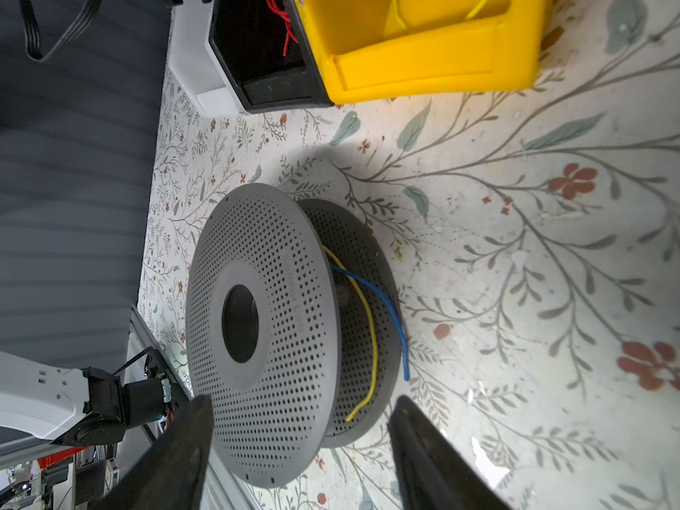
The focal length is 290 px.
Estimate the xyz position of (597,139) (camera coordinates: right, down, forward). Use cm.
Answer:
(11.3, -4.8, 14.3)

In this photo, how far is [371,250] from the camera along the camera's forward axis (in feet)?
0.70

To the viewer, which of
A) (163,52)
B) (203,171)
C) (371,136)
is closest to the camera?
(371,136)

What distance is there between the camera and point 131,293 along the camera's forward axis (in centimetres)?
64.6

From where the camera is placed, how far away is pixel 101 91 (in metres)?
0.52

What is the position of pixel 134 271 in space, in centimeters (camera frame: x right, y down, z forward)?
(-50.5, 3.9, 64.2)

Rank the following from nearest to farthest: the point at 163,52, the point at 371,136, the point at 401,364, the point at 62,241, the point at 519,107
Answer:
the point at 519,107 → the point at 401,364 → the point at 371,136 → the point at 62,241 → the point at 163,52

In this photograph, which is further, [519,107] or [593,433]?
[519,107]

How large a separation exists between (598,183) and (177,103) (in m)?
0.60

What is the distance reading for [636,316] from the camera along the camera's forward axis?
0.440 feet

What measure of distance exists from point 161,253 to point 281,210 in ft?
1.52

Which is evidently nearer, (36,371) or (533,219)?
(533,219)

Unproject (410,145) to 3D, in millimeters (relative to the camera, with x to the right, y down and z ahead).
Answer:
(46, -69, 200)

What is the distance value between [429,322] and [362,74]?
150mm

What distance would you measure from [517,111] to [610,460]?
0.15 m

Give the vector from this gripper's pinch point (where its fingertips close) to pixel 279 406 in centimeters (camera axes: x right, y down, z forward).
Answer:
(-2.4, 3.8, 7.9)

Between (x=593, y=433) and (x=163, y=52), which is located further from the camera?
(x=163, y=52)

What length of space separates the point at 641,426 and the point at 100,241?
797mm

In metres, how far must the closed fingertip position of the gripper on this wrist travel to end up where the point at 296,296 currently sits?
0.08

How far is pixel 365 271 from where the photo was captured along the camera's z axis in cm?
21.6

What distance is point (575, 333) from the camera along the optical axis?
145mm

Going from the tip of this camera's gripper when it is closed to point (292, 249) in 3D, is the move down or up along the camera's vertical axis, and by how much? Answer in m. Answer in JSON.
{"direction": "up", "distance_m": 0.052}

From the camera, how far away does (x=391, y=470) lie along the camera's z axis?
0.20 meters

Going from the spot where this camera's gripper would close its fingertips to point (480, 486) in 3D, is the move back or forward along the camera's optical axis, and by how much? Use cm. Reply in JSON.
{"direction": "back", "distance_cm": 3.0}

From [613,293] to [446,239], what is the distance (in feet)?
0.24

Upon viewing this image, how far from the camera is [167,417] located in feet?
1.40

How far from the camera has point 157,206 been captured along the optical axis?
557mm
